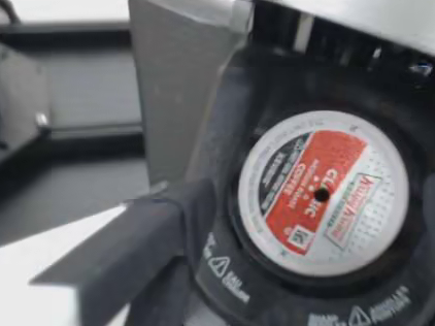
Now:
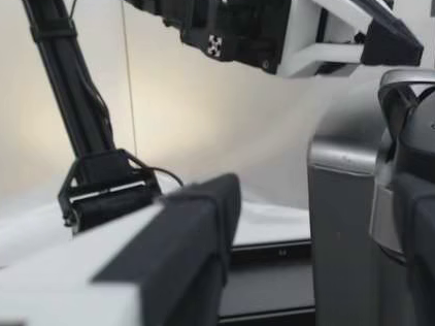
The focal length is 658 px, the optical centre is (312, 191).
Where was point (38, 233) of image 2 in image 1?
out of view
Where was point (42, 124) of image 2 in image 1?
out of view
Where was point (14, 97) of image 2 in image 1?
out of view
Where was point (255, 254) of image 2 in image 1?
[108, 36]
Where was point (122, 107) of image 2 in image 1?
out of view
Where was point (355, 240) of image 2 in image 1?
[201, 114]
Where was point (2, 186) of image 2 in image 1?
out of view
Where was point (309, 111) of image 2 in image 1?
out of view
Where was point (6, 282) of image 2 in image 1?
out of view
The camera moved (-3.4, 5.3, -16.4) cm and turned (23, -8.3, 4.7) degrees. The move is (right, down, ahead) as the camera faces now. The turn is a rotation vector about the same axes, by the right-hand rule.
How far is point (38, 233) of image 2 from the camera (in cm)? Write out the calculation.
Match in image 1: out of view, so can't triangulate
Estimated depth ~ 92.4 cm
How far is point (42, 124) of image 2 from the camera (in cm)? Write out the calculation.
Match in image 1: out of view, so can't triangulate
Estimated depth ~ 94.8 cm
